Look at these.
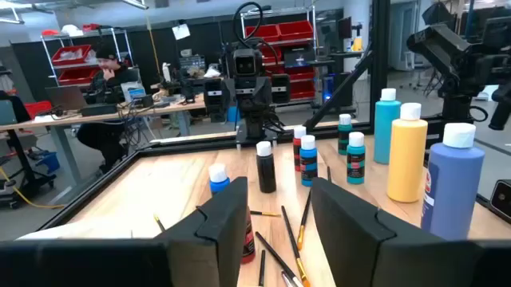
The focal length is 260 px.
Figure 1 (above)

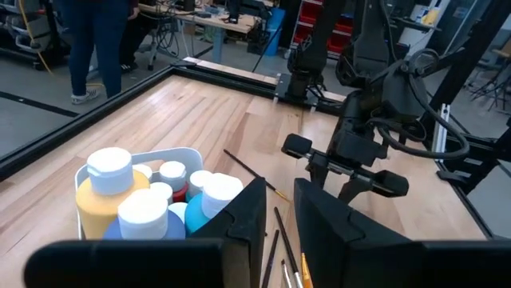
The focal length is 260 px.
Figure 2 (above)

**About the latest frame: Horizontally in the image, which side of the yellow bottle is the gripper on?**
Right

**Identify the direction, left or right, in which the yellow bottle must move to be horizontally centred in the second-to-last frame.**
Left

